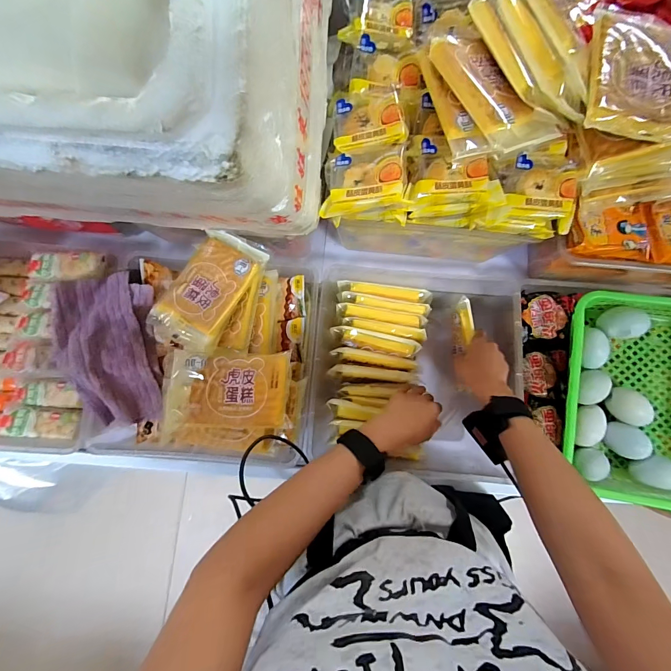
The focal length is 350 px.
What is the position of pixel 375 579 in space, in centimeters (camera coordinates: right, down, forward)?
(3.2, 19.2, 28.7)

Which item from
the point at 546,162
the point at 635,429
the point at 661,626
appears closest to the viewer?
the point at 661,626

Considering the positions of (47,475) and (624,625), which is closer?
(624,625)

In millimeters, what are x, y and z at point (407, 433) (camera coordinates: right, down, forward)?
(90, 120, 436)

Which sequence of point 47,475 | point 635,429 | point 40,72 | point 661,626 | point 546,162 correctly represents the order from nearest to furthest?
point 40,72, point 661,626, point 546,162, point 635,429, point 47,475

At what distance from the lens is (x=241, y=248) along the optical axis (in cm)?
48.3

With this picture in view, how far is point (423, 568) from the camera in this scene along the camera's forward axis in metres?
0.29

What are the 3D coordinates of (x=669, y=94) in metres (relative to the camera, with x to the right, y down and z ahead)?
(0.324, -0.234, 0.314)

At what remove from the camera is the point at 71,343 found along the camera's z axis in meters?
0.50

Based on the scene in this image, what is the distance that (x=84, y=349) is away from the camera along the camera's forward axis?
0.49 meters

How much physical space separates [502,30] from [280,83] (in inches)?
11.47

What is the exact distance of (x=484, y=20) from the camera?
34.1 cm

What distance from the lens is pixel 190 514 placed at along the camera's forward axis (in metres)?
1.26

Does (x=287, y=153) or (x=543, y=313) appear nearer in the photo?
(x=287, y=153)

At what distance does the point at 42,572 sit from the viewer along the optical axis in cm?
149.9

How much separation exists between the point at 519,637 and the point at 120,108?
35.4 centimetres

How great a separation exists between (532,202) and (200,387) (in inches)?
17.83

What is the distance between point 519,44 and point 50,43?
389 mm

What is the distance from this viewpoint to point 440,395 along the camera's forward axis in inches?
26.59

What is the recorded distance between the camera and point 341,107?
1.320ft

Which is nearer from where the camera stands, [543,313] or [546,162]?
[546,162]

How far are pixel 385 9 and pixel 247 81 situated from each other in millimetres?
393

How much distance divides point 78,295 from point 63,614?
1681 mm
